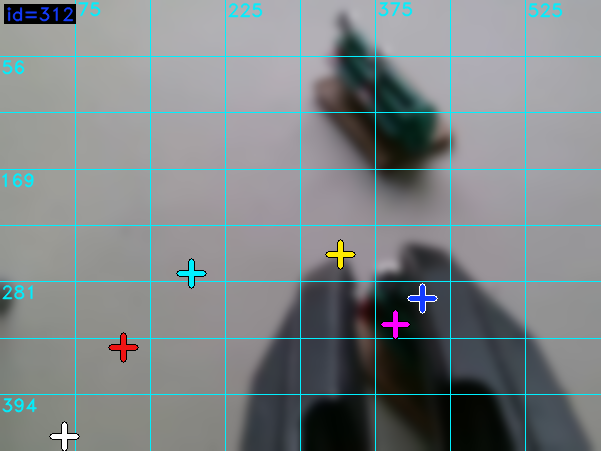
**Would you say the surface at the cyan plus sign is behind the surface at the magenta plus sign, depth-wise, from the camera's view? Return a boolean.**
True

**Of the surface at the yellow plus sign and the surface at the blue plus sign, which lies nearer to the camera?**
The surface at the blue plus sign, by the look of it.

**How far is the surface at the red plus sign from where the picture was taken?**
Somewhere near 118 mm.

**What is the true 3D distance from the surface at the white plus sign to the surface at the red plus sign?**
Close to 22 mm.

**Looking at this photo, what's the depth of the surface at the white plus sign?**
Around 107 mm.

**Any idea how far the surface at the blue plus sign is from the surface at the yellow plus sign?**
About 47 mm.

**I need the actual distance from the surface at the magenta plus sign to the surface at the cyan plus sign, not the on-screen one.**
Approximately 57 mm.

